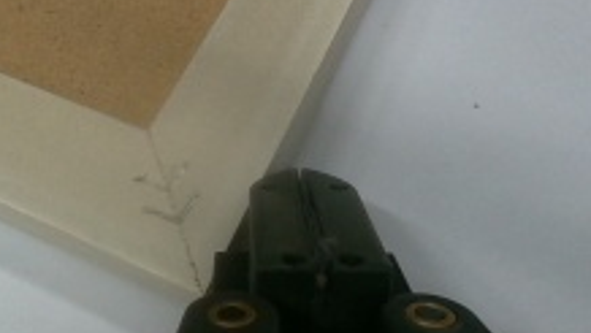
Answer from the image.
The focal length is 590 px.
distance camera to the mitre joint located at (x=169, y=196) (centimeters)	12.2
the surface at (x=548, y=239) distance from viewpoint (centimeters)	14.2
straight-line distance the mitre joint located at (x=169, y=196) to the surface at (x=220, y=223) (centimeters)	1.4
the surface at (x=578, y=328) depth (from camera) (centimeters)	13.3
deeper object, the surface at (x=280, y=272) vs the surface at (x=497, y=207)	surface at (x=497, y=207)
the surface at (x=220, y=223) compared to the surface at (x=508, y=182), nearer	surface at (x=220, y=223)
